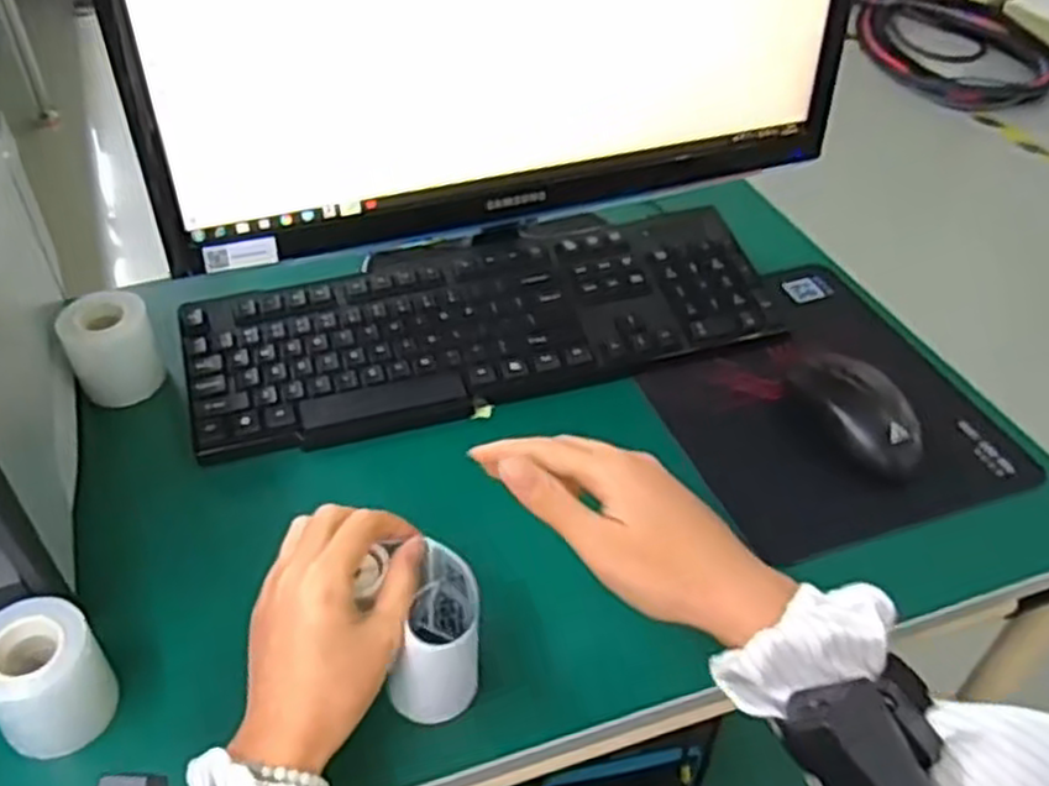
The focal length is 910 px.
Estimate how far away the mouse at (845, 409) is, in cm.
62.2
